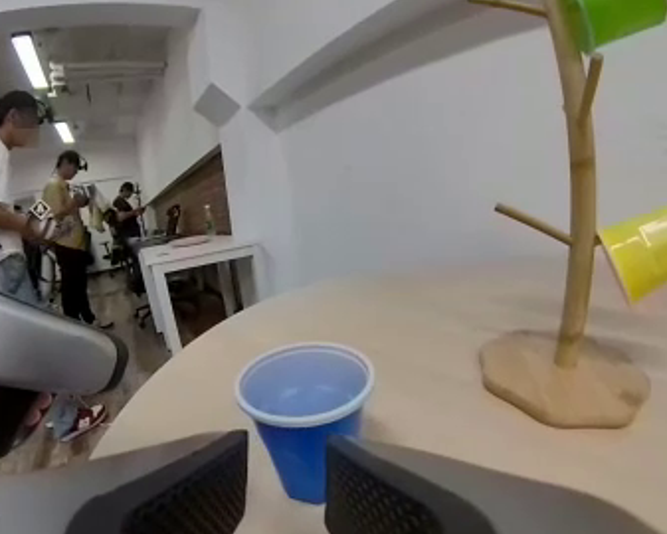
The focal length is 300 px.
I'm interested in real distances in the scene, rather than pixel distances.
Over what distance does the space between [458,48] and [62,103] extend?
4.990 m

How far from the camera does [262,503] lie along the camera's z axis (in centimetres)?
14.0

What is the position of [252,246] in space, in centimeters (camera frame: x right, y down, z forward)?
(-41.3, -10.9, 148.3)

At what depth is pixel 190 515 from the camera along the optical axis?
0.206 feet

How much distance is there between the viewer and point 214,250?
1.369 meters

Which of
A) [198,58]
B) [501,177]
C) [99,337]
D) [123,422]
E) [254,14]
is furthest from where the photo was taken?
[198,58]

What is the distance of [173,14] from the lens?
1285 mm

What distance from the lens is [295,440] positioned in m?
0.118

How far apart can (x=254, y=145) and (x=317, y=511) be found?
5.409 feet

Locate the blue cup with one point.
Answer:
(303, 412)

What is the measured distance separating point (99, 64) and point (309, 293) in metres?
3.846

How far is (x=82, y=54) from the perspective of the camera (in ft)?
7.431

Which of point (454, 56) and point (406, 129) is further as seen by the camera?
point (406, 129)

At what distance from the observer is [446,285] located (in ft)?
1.782

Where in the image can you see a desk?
[189,264]

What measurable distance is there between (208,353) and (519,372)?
33.4 centimetres

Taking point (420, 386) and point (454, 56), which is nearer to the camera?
point (420, 386)

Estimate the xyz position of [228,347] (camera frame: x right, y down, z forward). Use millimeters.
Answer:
(-132, 102, 353)

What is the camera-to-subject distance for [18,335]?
6.4 centimetres
